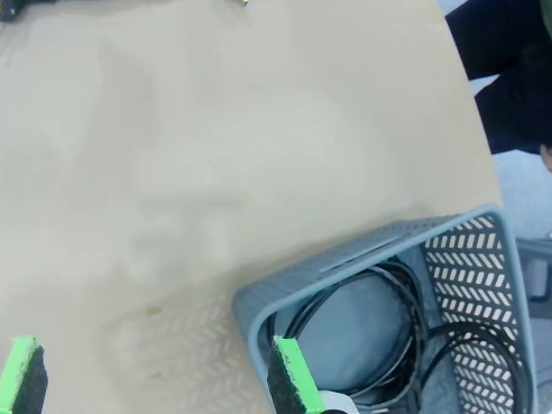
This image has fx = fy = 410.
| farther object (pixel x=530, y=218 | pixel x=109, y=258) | Pixel x=530, y=218. |
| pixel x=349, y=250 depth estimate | 0.317 metres. |
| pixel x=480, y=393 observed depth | 0.360 metres. |
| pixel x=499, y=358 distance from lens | 0.327 metres. |
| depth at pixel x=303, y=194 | 0.363 metres. |
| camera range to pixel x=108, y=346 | 0.326 metres. |
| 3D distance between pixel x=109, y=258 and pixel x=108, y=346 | 0.079 metres. |
